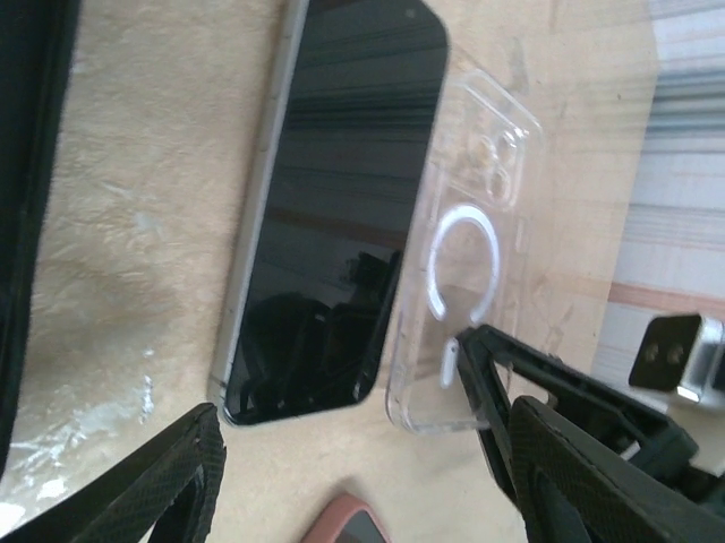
[request] How far back is the surface at <504, 479> relative to the surface at <231, 259>, as seen by the camera? Reply in plain English.
[reply] Along the optical axis, the surface at <504, 479> is offset behind the surface at <231, 259> by 3.1 inches.
[request] How far back is the phone @ <341, 204> relative to the surface at <168, 477>, as seen by the camera? Reply in plain English.
[reply] Along the optical axis, the phone @ <341, 204> is offset behind the surface at <168, 477> by 2.8 inches.
[request] How far back is the surface at <614, 260> relative to the case @ <476, 250>, as seen by the camera? Reply in plain English.
[reply] Along the optical axis, the surface at <614, 260> is offset behind the case @ <476, 250> by 11.1 inches.
[request] How far back is the surface at <478, 173> relative to the surface at <372, 62>, as seen by the camera? Reply in plain English.
[reply] Along the optical axis, the surface at <478, 173> is offset behind the surface at <372, 62> by 3.3 inches.
[request] How far from the camera would you say the surface at <117, 277> is? Reply in plain English.
[reply] The surface at <117, 277> has a depth from the camera of 4.0 inches.
[request] Measure the phone @ <341, 204> to the case @ <476, 250>, straight line. Reply in plain English.
[reply] Measured point to point, the phone @ <341, 204> and the case @ <476, 250> are 4.6 inches apart.
